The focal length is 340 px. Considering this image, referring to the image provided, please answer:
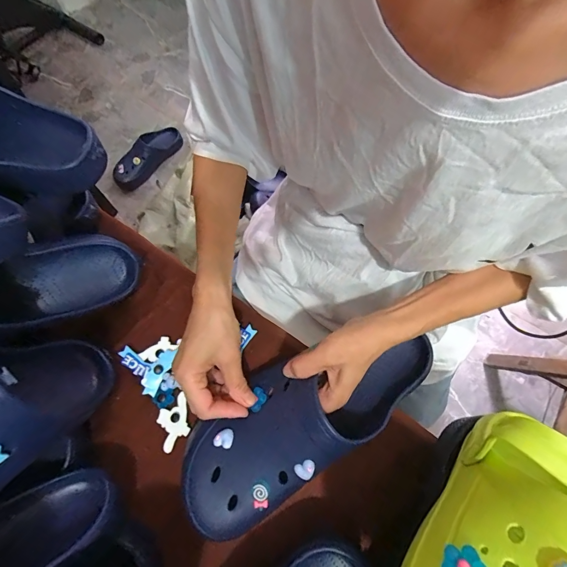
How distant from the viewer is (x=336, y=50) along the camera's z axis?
0.214 metres

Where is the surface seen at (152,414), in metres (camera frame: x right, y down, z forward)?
(-0.154, 0.154, 0.398)

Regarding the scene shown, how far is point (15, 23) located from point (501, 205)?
2.217m

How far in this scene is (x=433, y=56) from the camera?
0.174 m

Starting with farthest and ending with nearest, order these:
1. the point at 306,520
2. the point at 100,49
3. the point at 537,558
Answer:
the point at 100,49
the point at 306,520
the point at 537,558

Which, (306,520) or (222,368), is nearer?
(222,368)

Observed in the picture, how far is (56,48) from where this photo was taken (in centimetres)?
165.4

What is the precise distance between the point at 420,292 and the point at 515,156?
0.181 metres

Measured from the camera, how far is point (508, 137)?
189 millimetres

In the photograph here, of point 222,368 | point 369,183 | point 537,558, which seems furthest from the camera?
point 222,368

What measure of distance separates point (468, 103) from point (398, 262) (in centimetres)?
21.2

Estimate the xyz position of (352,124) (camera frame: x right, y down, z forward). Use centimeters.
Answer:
(5.0, -11.5, 24.3)

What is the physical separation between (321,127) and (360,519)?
39.7 centimetres

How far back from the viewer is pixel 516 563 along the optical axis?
0.646 feet

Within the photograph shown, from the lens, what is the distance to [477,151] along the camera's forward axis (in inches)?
8.01

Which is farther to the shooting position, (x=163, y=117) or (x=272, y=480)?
(x=163, y=117)

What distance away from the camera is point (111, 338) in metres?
0.429

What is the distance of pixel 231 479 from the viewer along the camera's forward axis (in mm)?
322

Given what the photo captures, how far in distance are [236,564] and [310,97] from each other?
1.466 ft

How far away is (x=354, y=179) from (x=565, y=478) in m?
0.257

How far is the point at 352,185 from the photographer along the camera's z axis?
0.307 m

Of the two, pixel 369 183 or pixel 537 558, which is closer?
pixel 537 558

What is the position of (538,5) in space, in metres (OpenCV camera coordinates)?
(0.111, -0.121, 0.146)
